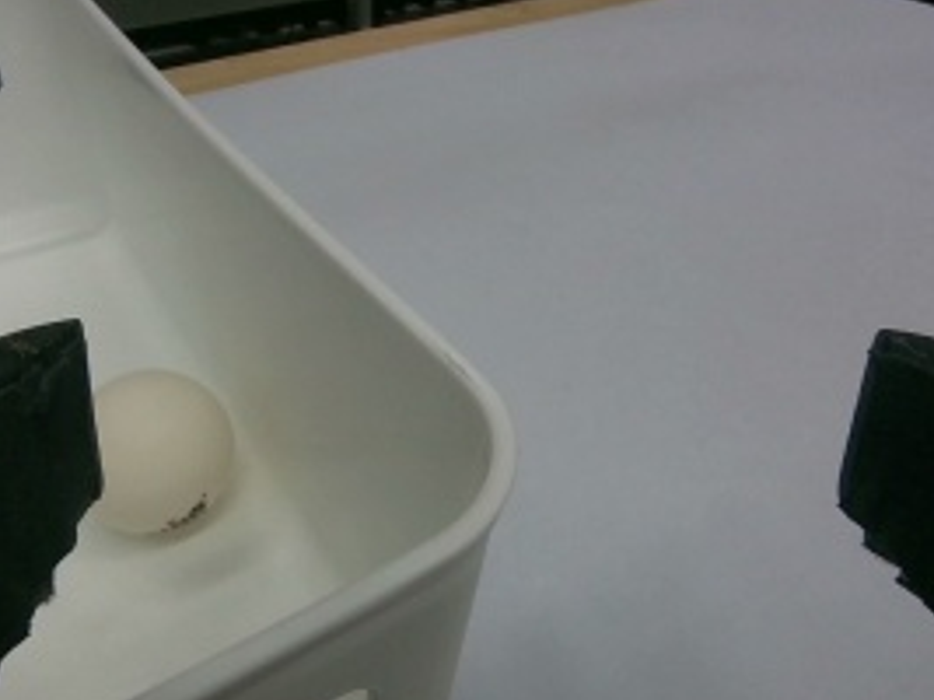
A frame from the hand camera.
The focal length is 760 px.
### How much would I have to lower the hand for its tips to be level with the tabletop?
90 millimeters

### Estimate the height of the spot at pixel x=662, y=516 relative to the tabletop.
0 millimeters

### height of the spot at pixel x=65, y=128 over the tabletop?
40 millimeters

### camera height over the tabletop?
168 millimeters

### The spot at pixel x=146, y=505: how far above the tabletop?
19 millimeters

